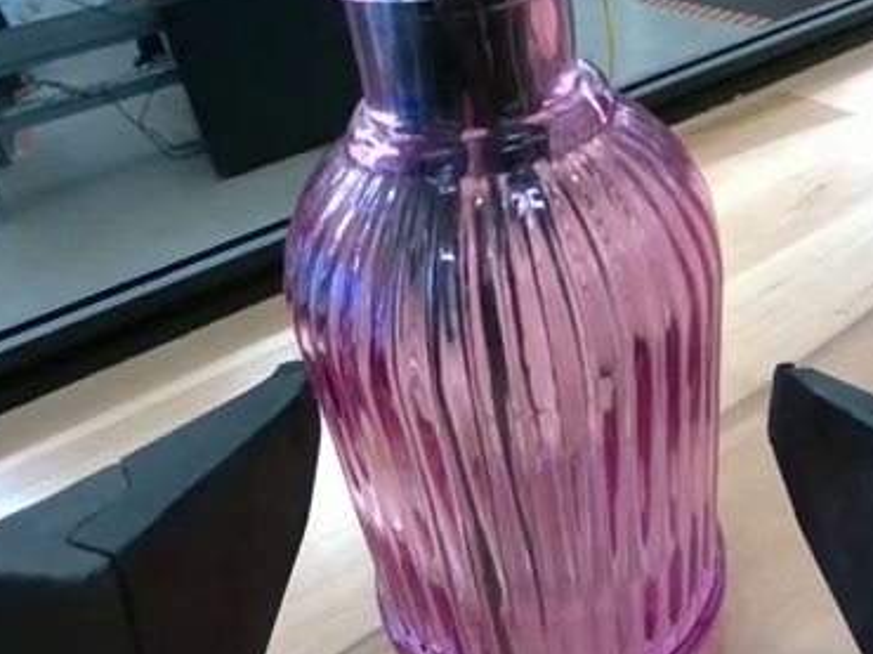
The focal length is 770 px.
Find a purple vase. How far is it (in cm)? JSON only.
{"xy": [503, 256], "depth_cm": 9.1}
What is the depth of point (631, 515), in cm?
10.8
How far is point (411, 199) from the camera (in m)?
0.095
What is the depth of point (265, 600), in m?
0.086
